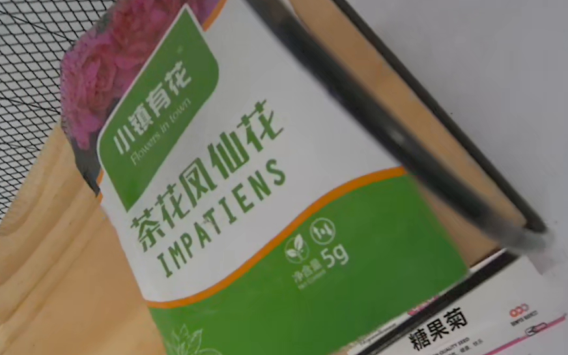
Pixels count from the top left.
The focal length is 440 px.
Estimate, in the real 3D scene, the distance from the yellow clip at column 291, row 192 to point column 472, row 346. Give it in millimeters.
not in frame
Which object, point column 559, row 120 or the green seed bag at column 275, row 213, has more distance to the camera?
point column 559, row 120
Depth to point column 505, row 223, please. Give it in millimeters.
114 mm
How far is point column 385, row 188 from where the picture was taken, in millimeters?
125 mm
